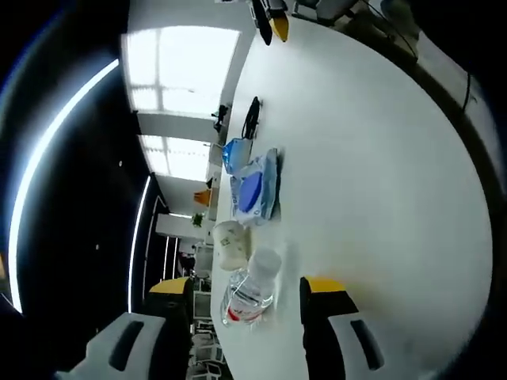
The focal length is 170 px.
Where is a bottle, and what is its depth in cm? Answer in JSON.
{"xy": [250, 288], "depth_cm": 17.1}
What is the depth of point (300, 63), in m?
0.195
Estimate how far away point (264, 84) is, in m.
0.405
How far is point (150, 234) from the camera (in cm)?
523.2
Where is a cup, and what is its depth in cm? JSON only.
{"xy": [230, 241], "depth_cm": 31.7}
